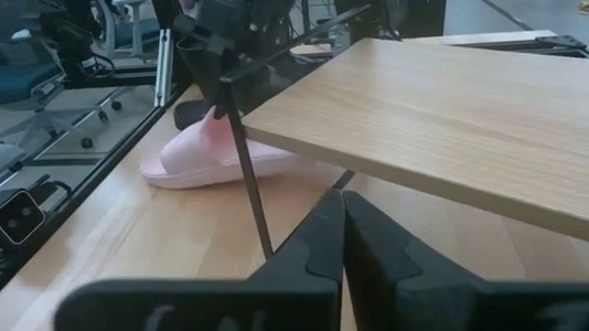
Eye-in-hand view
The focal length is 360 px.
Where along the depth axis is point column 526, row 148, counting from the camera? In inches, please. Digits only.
7
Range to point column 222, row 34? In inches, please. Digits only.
16
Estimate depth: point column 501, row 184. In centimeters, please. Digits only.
17
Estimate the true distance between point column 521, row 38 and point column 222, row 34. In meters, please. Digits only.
0.63
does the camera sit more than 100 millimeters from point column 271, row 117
Yes
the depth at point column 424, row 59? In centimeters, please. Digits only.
31
